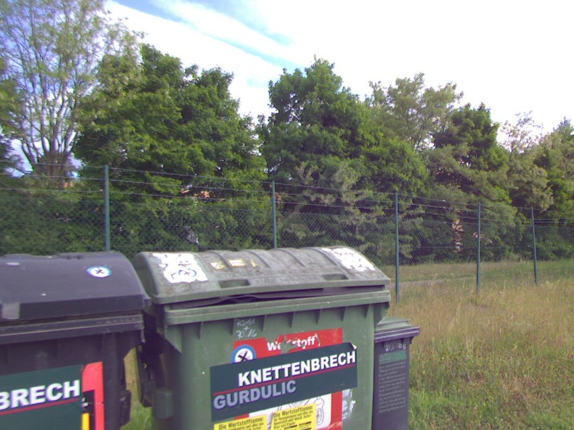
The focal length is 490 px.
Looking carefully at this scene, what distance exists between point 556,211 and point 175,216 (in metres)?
28.9

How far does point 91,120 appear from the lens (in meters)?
21.7

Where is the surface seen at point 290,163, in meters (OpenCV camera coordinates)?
(0.27, -2.51, 24.99)

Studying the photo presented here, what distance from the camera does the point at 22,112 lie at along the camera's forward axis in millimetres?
17543

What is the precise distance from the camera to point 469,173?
2824cm

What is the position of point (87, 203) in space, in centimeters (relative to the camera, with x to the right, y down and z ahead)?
(-771, -40, 2032)

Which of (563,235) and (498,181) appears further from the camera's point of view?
(563,235)

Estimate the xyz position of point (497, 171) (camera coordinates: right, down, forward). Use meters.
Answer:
(12.99, -2.62, 28.74)

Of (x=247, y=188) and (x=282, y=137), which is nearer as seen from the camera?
(x=247, y=188)

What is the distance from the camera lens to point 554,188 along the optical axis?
107ft

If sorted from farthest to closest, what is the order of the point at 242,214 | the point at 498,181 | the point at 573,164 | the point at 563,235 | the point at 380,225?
the point at 563,235 → the point at 573,164 → the point at 498,181 → the point at 380,225 → the point at 242,214

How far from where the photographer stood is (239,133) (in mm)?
21738

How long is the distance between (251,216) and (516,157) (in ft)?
91.2

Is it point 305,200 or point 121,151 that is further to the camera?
point 305,200

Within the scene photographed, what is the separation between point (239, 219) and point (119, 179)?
15.6ft

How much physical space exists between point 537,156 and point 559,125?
9418 mm

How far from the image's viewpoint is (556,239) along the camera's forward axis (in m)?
37.1

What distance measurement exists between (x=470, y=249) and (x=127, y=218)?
21782 mm

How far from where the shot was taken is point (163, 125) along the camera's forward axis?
19.7m

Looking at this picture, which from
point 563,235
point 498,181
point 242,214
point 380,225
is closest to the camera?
point 242,214

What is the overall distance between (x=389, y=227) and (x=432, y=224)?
4.10 metres

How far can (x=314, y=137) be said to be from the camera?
25.1m

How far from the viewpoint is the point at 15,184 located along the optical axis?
60.8 ft
